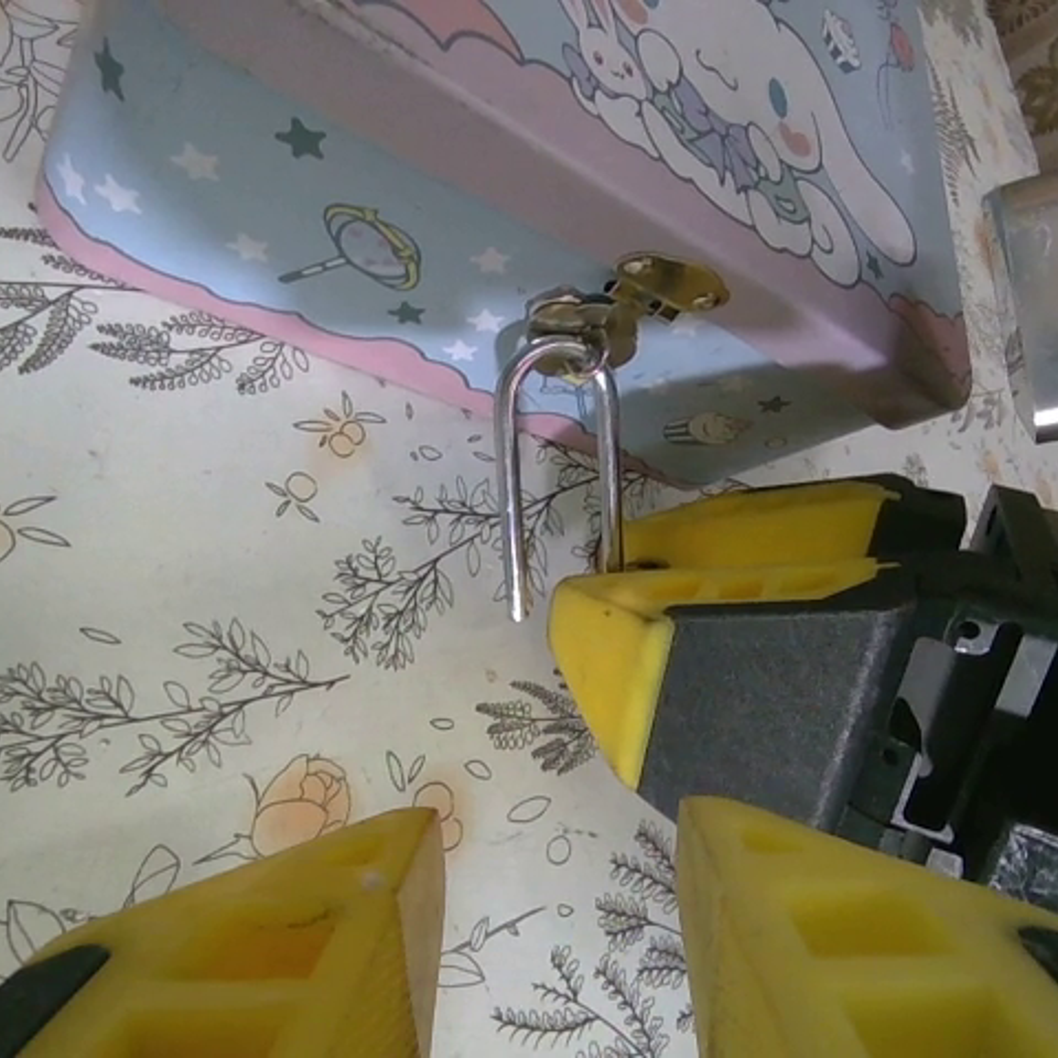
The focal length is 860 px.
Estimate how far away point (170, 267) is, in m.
0.14
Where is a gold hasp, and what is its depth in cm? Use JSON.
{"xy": [657, 289], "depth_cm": 14.0}
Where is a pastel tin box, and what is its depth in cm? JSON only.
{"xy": [497, 177], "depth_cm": 11.7}
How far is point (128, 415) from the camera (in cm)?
14.3
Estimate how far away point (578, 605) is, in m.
0.16
